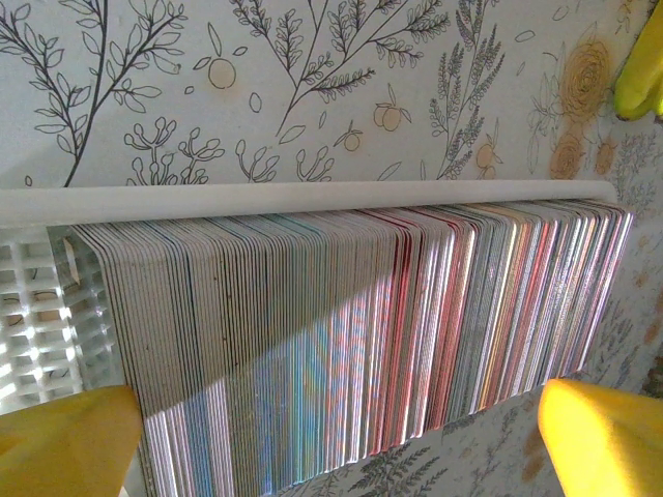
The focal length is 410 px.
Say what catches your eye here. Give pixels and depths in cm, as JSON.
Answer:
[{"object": "credit cards", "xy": [363, 331], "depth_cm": 11.8}, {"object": "white tray", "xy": [312, 198], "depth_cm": 11.3}]

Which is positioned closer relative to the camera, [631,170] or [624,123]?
[624,123]

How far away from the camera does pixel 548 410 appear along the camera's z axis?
90mm

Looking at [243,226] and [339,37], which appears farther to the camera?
[339,37]

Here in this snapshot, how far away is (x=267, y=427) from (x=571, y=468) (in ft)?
0.243

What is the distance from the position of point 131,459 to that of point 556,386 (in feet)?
0.315

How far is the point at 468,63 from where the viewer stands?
0.174 meters

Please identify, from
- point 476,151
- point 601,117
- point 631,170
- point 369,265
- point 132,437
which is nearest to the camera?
point 132,437

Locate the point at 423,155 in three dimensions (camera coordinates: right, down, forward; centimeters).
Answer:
(3.9, -4.1, 17.9)

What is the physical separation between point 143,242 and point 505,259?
4.47 inches

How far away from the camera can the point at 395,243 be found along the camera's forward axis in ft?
0.369

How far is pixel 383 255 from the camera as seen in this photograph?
11.2 centimetres

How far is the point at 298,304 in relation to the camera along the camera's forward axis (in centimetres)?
10.4

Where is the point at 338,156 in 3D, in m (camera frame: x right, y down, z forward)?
(0.001, -0.036, 0.159)

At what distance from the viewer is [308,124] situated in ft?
0.488

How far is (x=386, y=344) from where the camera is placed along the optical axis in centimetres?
12.5

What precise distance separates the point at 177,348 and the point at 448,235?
0.081 meters

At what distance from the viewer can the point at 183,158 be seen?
5.20 inches
